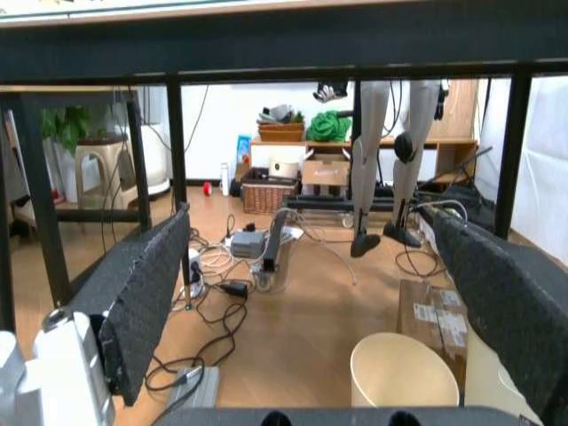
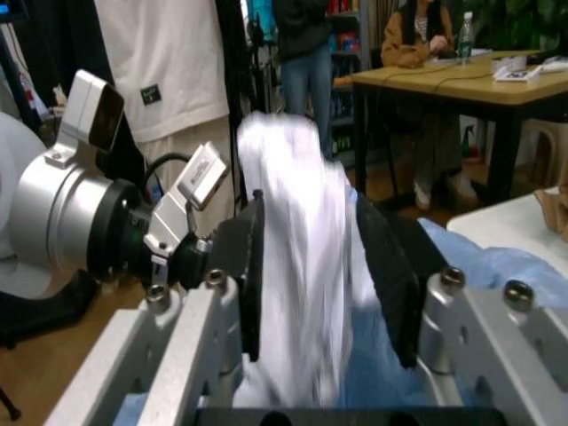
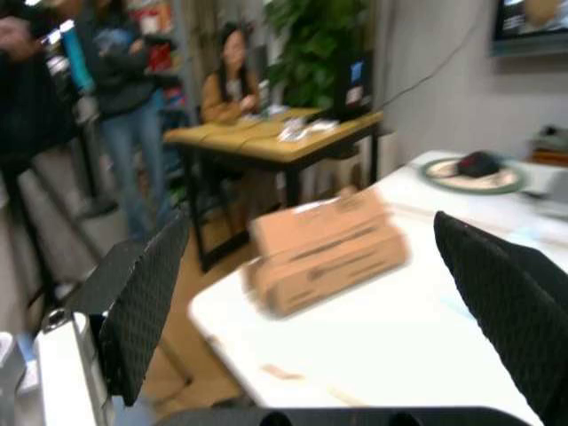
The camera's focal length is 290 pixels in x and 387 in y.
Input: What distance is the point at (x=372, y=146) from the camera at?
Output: About 166 cm.
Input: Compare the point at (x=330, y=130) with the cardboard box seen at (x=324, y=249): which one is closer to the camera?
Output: It's the cardboard box seen at (x=324, y=249).
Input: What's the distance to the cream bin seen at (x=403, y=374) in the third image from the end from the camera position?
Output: The depth is 74 cm.
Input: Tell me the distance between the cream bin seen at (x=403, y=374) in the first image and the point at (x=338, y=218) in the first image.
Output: Looks like 145 cm.
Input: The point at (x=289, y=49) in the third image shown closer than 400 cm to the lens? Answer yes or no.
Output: Yes
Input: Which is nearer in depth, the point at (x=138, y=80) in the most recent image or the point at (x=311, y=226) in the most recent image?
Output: the point at (x=311, y=226) in the most recent image
